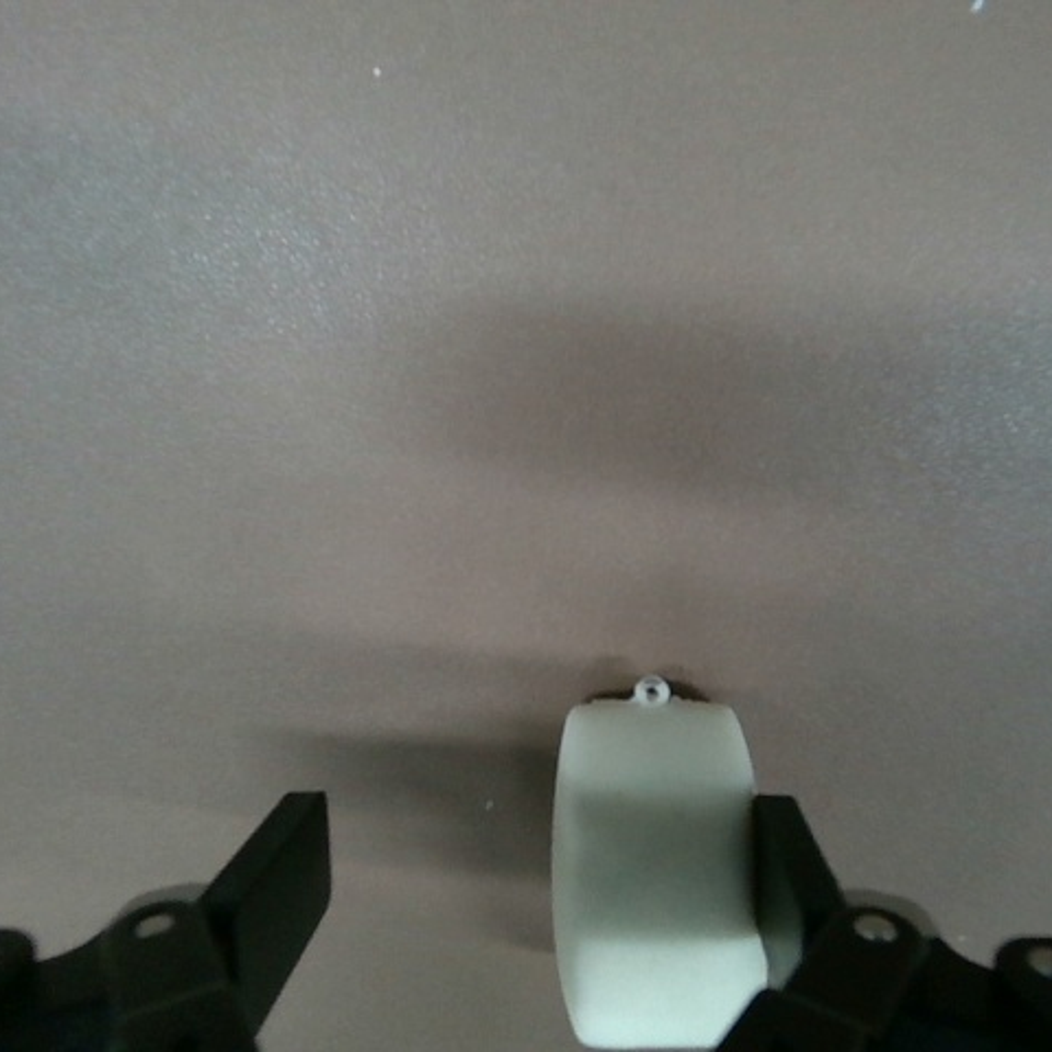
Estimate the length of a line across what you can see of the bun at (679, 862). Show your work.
Physical size: about 3.2 cm
Edge pixels: (552, 871), (751, 857)
Apparent size = sqrt((751 - 552)^2 + (871 - 857)^2) = 199 px
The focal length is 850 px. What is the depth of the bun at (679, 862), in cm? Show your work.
Depth = focal length * physical size / apparent size = 850 * 3.2 / 199 = 13.7 cm
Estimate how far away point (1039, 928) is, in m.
0.180
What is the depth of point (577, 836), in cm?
13.6
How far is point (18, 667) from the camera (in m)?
0.161
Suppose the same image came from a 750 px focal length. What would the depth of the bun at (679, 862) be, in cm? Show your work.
Depth = focal length * physical size / apparent size = 750 * 3.2 / 199 = 12.1 cm
